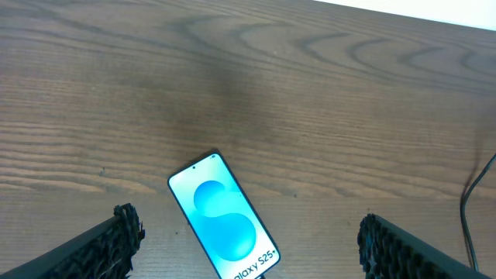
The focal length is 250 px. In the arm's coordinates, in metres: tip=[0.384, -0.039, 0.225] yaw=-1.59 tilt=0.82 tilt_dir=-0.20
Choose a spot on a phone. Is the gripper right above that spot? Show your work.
Phone: at (235, 239)
Where the gripper would land: (211, 228)
Offset right in the picture ~ 0.029 m
Offset up in the picture ~ -0.011 m
Picture right, in the arm's axes = (cos(yaw), sin(yaw)) = (cos(-1.59), sin(-1.59)) = (-0.019, -1.000)
Picture up, in the arm's axes = (-sin(yaw), cos(yaw)) = (1.000, -0.019)
Move = offset right * picture right + offset up * picture up = 0.029 * (-0.019, -1.000) + (-0.011) * (1.000, -0.019) = (-0.012, -0.029) m
New position = tip + move = (0.384, -0.039) + (-0.012, -0.029) = (0.372, -0.068) m
Length of the move = sqrt((-0.012)**2 + (-0.029)**2) = 0.031 m
Lined up (within 0.02 m)? 0.031 >= 0.02, so no
